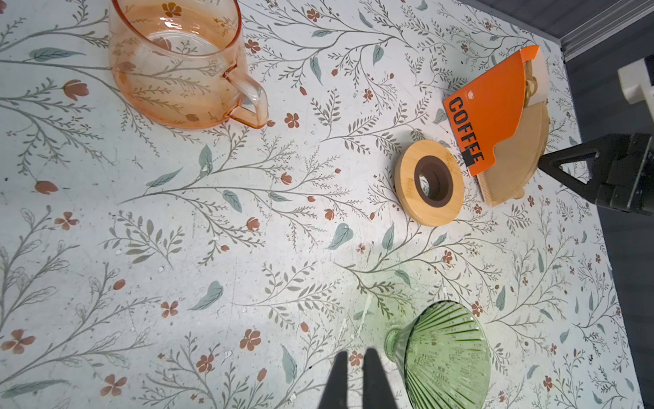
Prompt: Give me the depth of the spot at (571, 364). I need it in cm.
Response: Its depth is about 41.0 cm.

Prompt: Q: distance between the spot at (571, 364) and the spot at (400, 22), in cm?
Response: Close to 54.1 cm.

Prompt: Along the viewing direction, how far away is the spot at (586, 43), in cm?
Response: Its depth is about 58.0 cm.

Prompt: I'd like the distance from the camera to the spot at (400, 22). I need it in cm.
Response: 40.0 cm or so.

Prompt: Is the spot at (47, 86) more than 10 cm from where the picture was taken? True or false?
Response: true

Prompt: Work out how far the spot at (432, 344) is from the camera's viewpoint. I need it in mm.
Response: Depth: 294 mm.

